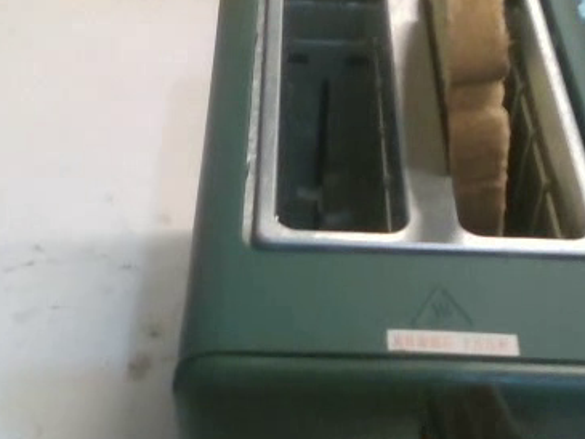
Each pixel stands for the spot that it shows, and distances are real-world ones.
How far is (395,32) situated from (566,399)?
0.477 feet

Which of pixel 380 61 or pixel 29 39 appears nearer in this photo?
pixel 380 61

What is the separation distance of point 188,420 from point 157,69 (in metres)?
0.382

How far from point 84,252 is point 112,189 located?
47mm

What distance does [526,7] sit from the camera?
33.3 cm

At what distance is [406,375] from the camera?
21.7 cm

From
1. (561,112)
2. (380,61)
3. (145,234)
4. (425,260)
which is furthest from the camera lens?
(145,234)

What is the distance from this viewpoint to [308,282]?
234 mm

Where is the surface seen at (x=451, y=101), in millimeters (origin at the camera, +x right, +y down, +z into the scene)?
(42, -31, 258)

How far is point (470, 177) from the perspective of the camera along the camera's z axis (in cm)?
26.6

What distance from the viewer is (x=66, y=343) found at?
42.3 centimetres

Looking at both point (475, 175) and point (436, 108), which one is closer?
point (475, 175)

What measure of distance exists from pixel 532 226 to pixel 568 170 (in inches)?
1.15

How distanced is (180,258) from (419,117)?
0.207 meters

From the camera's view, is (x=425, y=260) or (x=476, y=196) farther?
(x=476, y=196)

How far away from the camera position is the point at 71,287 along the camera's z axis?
448mm

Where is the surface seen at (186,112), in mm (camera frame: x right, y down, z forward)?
(-59, -60, 549)

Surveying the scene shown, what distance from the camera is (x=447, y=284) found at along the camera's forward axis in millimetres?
235

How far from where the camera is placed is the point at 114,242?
0.471 metres

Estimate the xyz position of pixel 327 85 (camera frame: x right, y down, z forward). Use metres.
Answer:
(0.013, -0.051, 0.372)

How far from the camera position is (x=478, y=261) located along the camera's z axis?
241 mm

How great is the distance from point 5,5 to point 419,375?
0.488 m

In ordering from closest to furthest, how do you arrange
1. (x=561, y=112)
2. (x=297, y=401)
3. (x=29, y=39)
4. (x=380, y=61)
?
(x=297, y=401)
(x=561, y=112)
(x=380, y=61)
(x=29, y=39)
